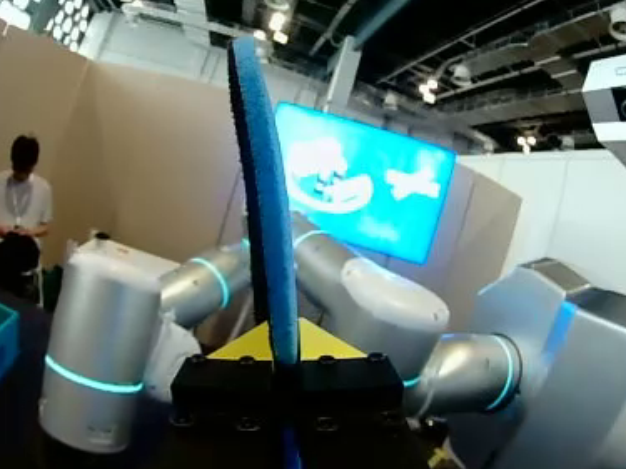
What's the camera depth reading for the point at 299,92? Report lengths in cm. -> Depth: 731 cm.
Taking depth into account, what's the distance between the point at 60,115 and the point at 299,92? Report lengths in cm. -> Close to 598 cm.
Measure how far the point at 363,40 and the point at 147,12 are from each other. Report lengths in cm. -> Straight line: 462 cm.
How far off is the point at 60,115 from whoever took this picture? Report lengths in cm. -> 203 cm, roughly.
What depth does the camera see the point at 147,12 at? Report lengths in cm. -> Depth: 580 cm.
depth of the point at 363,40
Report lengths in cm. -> Somewhere near 553 cm.
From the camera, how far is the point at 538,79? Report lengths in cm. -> Depth: 509 cm.
